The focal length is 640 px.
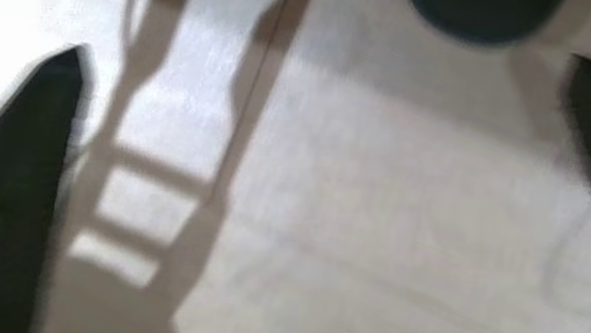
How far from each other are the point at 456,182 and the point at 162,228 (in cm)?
22.1

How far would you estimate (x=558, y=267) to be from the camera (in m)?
0.441

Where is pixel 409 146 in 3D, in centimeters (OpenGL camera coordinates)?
(7.8, 1.5, -44.6)

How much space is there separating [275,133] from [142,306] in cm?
17.5

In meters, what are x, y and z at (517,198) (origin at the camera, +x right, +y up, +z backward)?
(0.148, -0.020, -0.438)

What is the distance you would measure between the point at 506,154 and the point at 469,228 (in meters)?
0.057

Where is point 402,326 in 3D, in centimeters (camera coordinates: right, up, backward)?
(7.5, -11.2, -47.1)

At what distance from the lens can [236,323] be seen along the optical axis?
1.629 feet

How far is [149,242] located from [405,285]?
19.5cm

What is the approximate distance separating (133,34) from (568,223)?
335 millimetres

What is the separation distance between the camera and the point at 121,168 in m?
0.493

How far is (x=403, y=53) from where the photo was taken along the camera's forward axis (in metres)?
0.435

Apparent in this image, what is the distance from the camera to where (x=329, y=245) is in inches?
18.54

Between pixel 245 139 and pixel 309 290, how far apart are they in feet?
0.392

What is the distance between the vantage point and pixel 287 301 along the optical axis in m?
0.485

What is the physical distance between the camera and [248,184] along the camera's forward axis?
475 millimetres

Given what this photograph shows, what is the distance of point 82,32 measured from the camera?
1.573 ft

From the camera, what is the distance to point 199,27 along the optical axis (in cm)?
46.1
